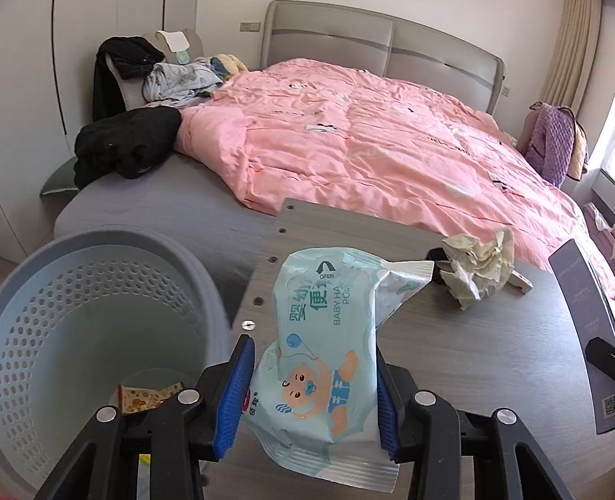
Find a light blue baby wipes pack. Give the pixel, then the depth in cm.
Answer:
(328, 333), 9.5 cm

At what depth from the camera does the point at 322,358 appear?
9.2cm

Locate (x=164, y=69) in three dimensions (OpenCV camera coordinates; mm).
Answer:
(-758, -1000, 1153)

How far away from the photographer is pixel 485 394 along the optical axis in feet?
0.590

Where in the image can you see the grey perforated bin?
[29,315]

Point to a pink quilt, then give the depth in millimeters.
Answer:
(374,140), 725 millimeters

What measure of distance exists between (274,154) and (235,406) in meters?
0.622

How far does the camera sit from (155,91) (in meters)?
1.177

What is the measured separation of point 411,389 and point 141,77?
1.670 metres

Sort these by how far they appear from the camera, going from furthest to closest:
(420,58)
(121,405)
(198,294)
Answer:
1. (420,58)
2. (121,405)
3. (198,294)

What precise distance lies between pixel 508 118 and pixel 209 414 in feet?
8.752

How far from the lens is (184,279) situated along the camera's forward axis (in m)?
0.217

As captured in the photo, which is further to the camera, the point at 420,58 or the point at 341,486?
the point at 420,58

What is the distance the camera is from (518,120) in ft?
5.733

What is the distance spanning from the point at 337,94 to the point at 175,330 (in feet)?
4.178

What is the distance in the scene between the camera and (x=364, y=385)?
0.083 m

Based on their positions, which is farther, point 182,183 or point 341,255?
point 182,183

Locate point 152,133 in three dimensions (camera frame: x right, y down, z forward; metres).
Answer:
(-0.366, -0.289, 0.562)

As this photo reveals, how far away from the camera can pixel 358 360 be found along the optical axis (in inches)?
3.42

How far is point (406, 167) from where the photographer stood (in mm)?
621

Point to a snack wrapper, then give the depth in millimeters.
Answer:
[144, 395], 308 millimeters
